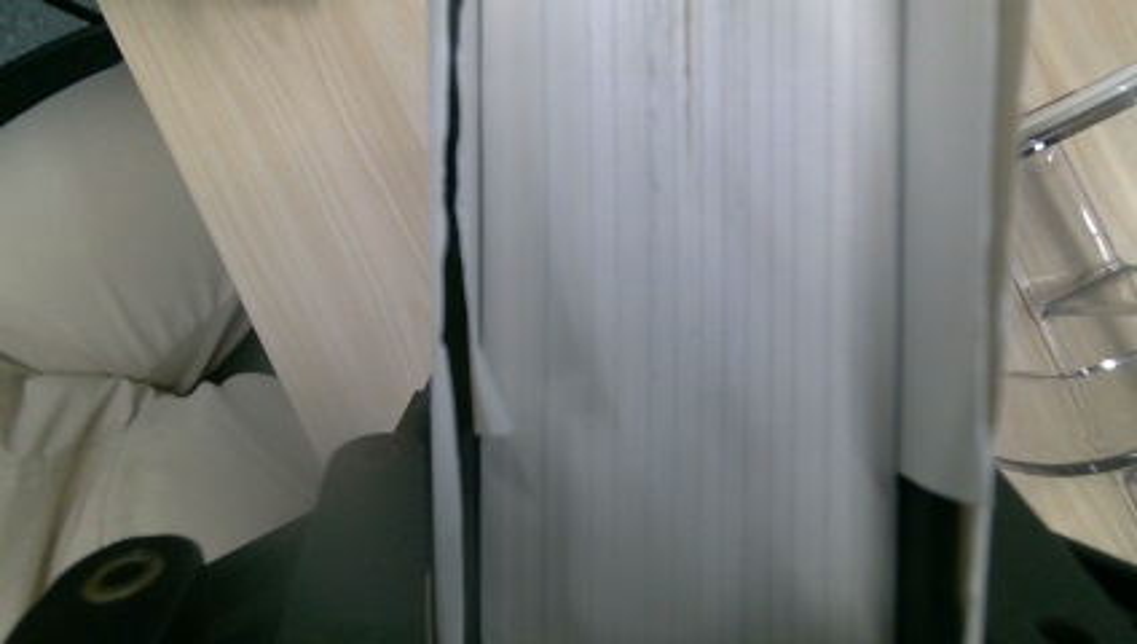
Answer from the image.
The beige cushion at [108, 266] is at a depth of 36.6 centimeters.
